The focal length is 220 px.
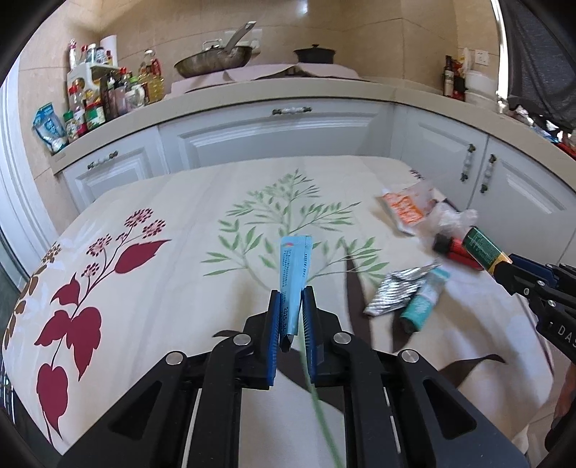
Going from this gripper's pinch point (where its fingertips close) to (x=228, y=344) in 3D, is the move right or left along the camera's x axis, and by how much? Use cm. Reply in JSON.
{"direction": "left", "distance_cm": 2.3}

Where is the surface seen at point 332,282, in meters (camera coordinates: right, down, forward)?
(0.036, 0.035, 0.189)

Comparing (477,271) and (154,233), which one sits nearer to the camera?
(477,271)

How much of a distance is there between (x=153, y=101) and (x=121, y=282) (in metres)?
0.84

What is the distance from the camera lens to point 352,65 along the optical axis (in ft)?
2.95

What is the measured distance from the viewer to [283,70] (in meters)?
0.52

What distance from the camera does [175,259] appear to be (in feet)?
0.72

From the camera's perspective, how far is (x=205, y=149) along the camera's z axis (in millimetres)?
577

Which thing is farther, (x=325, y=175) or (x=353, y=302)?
(x=325, y=175)

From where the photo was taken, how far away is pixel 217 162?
2.013 feet

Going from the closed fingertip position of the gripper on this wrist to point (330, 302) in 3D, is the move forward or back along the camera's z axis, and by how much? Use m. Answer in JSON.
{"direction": "forward", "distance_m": 0.043}

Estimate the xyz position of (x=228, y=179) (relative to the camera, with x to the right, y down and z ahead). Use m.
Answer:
(-0.111, -0.110, 0.371)

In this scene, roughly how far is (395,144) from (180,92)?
803 mm

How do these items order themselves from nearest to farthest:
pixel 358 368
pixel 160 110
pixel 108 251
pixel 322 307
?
pixel 358 368
pixel 322 307
pixel 108 251
pixel 160 110

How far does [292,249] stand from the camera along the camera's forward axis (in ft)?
0.49

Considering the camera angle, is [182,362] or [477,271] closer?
[182,362]

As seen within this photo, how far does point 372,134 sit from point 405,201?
611 millimetres

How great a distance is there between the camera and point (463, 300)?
0.16 m

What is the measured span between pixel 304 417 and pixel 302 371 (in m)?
0.03

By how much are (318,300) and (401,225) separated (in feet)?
0.45

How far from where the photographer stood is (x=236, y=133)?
0.58 meters

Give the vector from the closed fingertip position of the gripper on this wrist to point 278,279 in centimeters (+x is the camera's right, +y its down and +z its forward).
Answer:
(-1.1, -0.1, 6.4)

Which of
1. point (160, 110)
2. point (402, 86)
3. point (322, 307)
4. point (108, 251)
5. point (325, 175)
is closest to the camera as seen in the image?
point (322, 307)

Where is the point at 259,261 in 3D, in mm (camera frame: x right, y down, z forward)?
(-31, 19, 212)

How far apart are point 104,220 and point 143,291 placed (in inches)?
10.31

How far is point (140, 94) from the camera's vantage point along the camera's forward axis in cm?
48.5

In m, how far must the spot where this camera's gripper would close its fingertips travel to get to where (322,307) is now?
0.05
